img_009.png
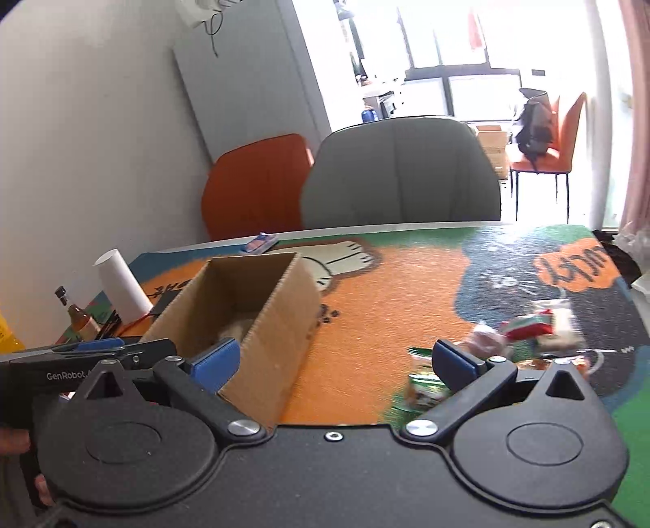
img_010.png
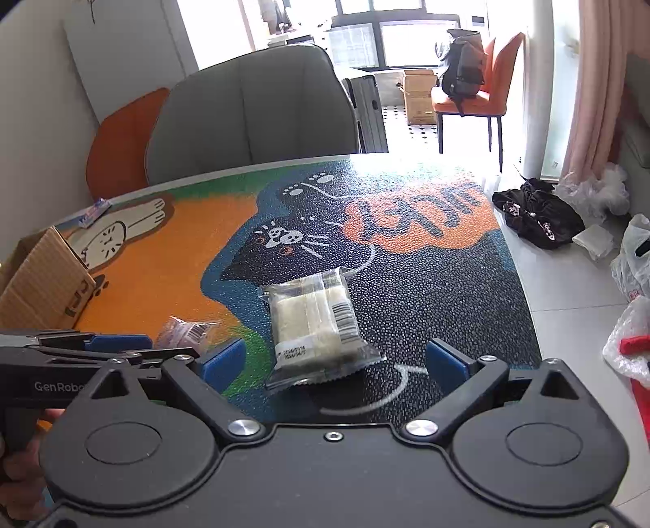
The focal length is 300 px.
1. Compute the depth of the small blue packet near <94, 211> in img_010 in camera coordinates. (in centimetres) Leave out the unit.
43.6
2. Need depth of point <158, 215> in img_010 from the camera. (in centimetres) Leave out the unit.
38.0
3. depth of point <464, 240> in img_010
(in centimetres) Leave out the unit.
24.0
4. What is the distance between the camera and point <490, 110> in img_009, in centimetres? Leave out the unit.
245.7
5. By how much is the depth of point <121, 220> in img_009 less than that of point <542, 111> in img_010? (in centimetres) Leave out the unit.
36.0
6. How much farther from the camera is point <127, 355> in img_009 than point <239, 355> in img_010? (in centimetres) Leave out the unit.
3.4
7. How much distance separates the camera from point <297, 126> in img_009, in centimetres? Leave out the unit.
93.1
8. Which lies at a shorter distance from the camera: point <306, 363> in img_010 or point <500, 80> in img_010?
point <306, 363> in img_010
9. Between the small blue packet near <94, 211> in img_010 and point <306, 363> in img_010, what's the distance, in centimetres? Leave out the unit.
54.2
